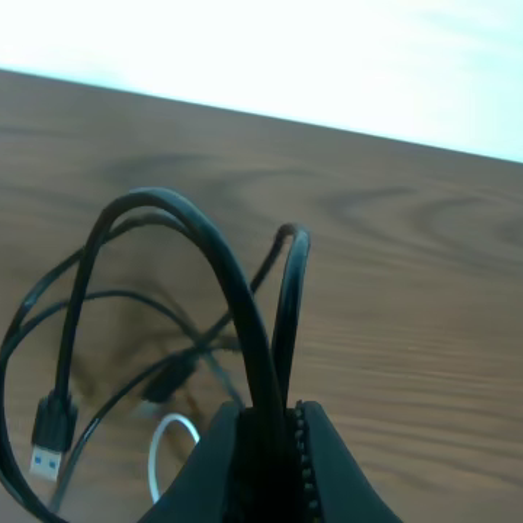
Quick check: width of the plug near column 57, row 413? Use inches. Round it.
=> 1
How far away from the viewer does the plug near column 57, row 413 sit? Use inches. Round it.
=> 12
